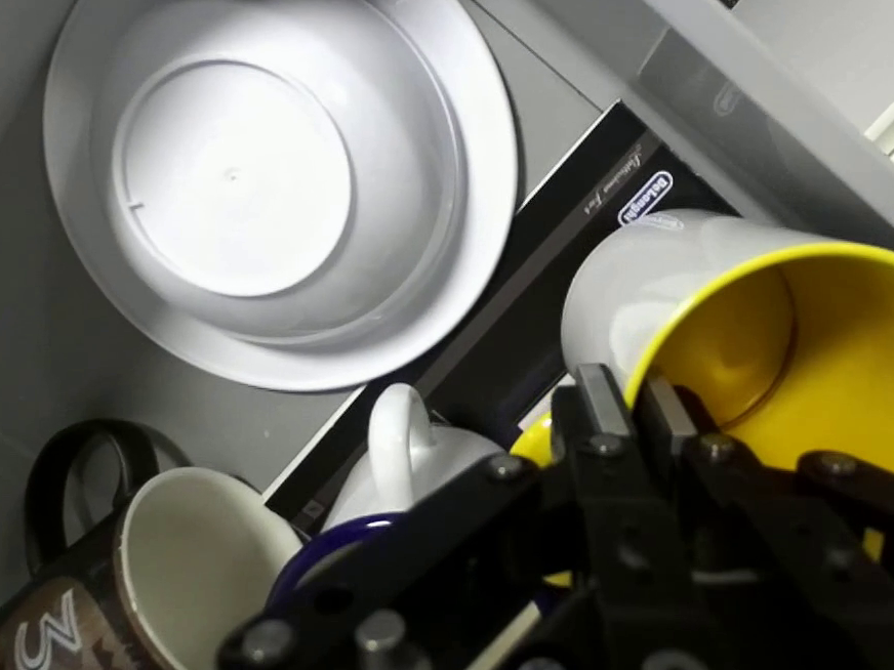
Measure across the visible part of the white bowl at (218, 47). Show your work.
Actual size ≈ 16.6 cm
Opposite edges: (49, 175), (517, 175)
Size in pixels = 517 − 49 = 468 px
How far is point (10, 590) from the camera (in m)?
0.30
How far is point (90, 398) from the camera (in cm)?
27.8
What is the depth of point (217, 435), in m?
0.28
